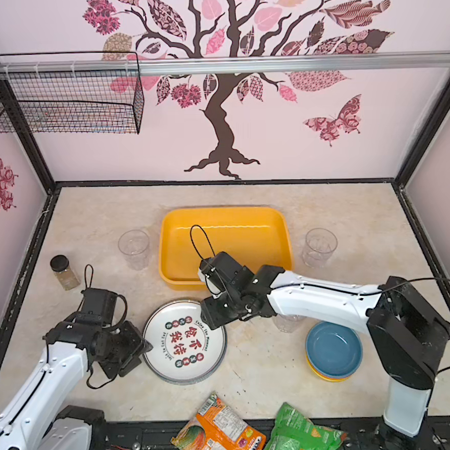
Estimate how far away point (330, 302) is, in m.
0.542
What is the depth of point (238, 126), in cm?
113.3
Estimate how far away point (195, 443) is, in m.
0.738
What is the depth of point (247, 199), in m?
1.200
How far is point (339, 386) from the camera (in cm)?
82.8
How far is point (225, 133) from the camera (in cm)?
114.9
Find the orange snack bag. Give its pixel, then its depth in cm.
(222, 444), 73.4 cm
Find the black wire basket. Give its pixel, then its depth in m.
(111, 102), 0.817 m
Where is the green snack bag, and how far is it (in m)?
(296, 443), 0.710 m
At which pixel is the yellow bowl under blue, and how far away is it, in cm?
(328, 379), 79.1 cm
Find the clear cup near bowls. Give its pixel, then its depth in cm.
(287, 324), 89.8 cm
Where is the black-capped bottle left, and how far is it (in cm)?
(67, 278), 94.0 cm
